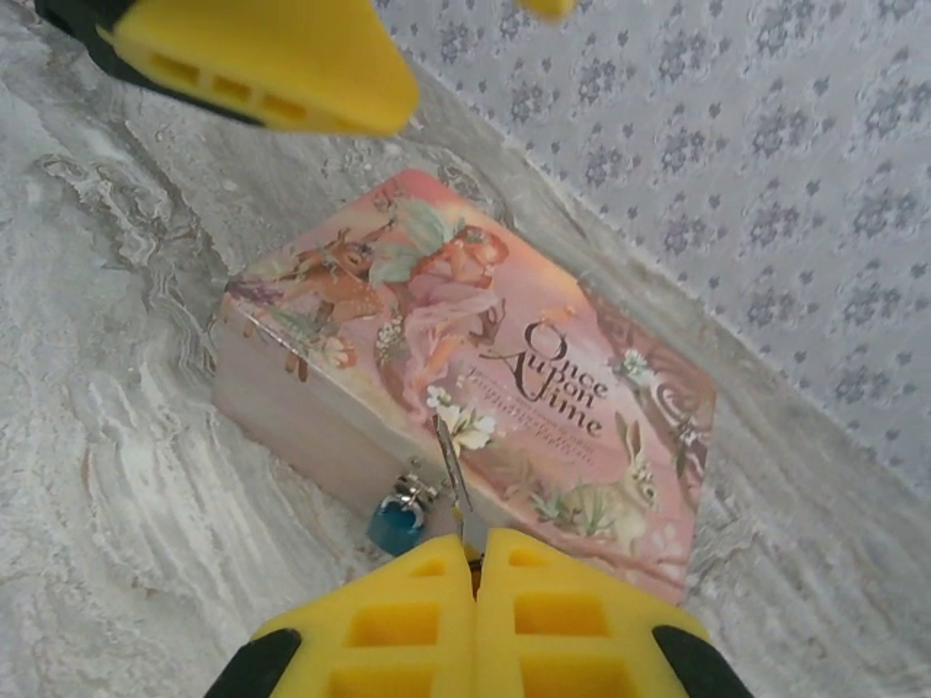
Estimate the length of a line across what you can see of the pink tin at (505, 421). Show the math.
Real size ≈ 24.3 cm
Opposite edges: (269, 254), (690, 553)
Size in pixels = √((690 − 269)² + (553 − 254)²) = 516 px
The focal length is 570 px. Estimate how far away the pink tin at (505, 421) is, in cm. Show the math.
Distance from the camera = focal length × real size / size in pixels = 570 × 24.3 / 516 = 26.8 cm
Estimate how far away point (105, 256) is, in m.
0.33
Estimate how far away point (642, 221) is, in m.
0.62
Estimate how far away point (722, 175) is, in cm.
56.0
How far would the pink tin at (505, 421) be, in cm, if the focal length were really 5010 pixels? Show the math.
Distance from the camera = focal length × real size / size in pixels = 5010 × 24.3 / 516 = 235.9 cm
